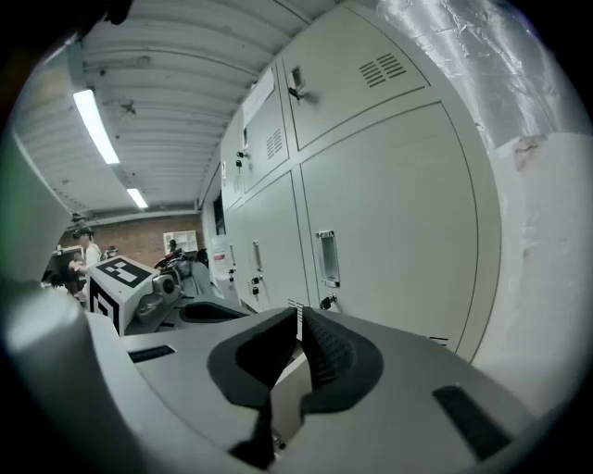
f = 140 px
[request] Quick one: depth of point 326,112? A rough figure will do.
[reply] 21 centimeters
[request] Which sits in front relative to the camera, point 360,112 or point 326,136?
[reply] Point 360,112
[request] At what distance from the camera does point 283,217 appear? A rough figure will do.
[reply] 35 centimeters
